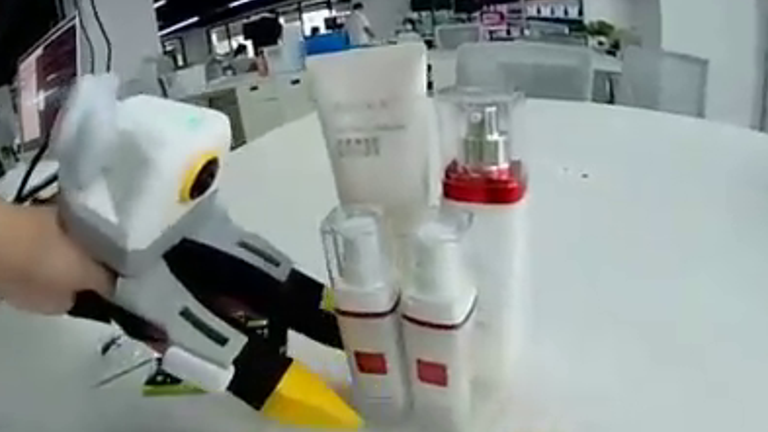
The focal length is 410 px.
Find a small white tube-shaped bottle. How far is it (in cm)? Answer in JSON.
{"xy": [360, 274], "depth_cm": 17.1}
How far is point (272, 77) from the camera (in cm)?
269.1
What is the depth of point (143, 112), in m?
0.137
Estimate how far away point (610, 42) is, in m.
3.632
